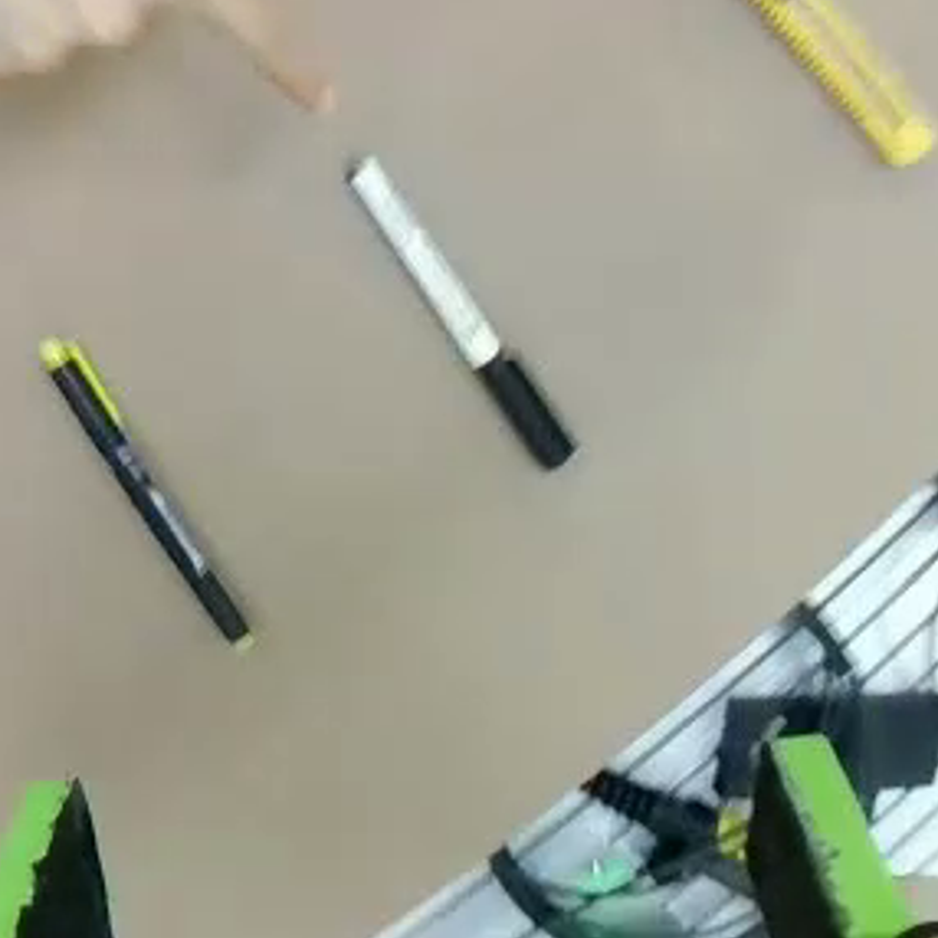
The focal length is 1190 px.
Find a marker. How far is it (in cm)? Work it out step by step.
Pixel: (490, 362)
Opposite edges: (355, 168), (564, 463)
Apparent size = √((564 - 355)² + (463 - 168)²) = 362 px
True size ≈ 13.4 cm
Distance from the camera = focal length × true size / apparent size = 1190 × 13.4 / 362 = 44.0 cm
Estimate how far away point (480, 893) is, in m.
0.62
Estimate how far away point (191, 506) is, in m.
0.44
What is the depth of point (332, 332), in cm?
43.7
